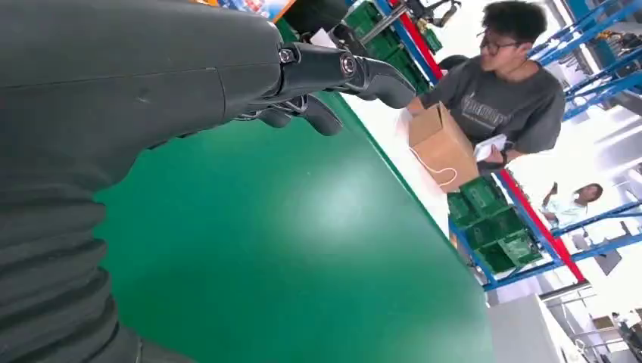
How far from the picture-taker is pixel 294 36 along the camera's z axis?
0.789m

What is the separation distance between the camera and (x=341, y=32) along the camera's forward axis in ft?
3.175
